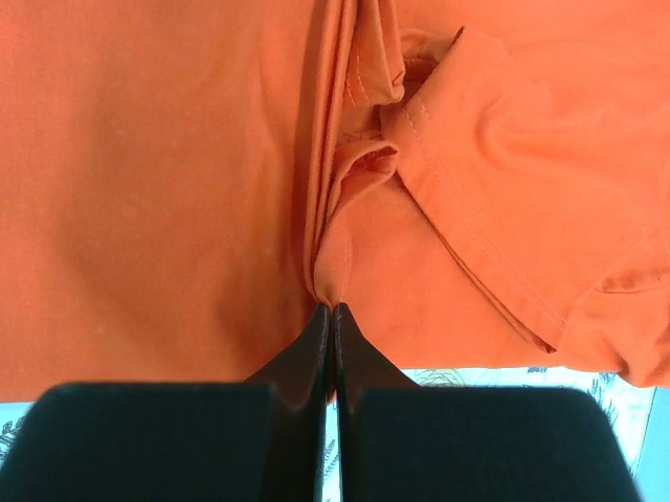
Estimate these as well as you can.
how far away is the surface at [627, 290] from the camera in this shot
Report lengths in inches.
Roughly 9 inches.
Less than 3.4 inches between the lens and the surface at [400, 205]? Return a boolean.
false
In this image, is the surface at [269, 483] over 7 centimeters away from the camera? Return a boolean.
false
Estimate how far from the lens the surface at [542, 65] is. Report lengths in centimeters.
Somewhere near 19 centimeters.
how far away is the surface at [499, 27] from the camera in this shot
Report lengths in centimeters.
I'd say 18 centimeters.
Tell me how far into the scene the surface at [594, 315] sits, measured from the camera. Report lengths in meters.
The camera is 0.23 meters from the surface at [594, 315].
